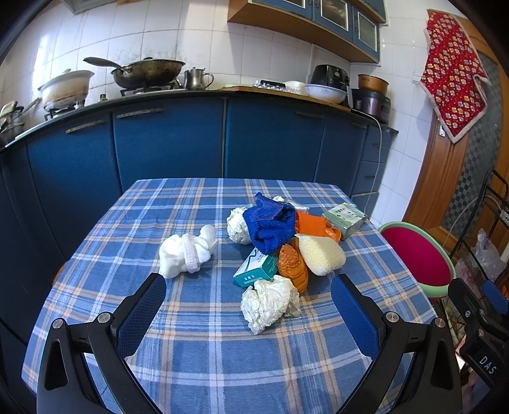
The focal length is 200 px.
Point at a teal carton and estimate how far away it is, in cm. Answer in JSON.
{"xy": [254, 269], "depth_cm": 19.5}
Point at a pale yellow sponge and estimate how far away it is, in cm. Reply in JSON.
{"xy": [321, 255], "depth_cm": 19.2}
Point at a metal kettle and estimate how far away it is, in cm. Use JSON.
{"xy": [196, 78], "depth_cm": 77.4}
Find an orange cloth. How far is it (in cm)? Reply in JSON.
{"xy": [313, 224], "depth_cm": 28.5}
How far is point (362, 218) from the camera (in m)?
0.328
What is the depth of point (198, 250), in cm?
22.3
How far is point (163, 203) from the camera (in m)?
0.376
